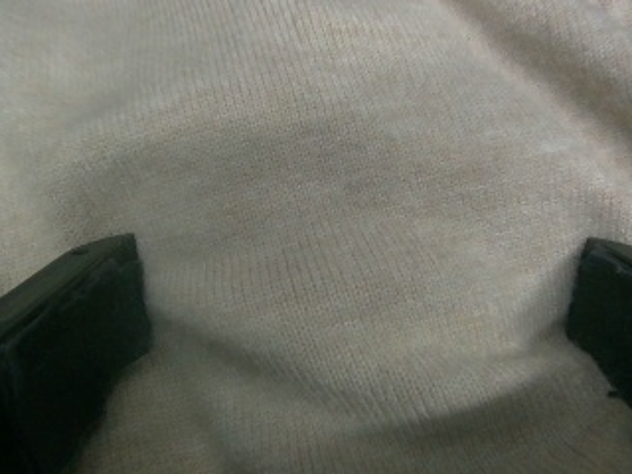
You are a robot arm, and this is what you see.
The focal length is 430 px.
Estimate the distance from the camera to the sweater near (330, 168).
3.7 in
Estimate the distance from the camera to the spot at (569, 301).
3.7 in
Estimate the distance from the camera to the spot at (127, 247).
3.4 in
Estimate the distance from the camera to the spot at (239, 182).
3.7 in
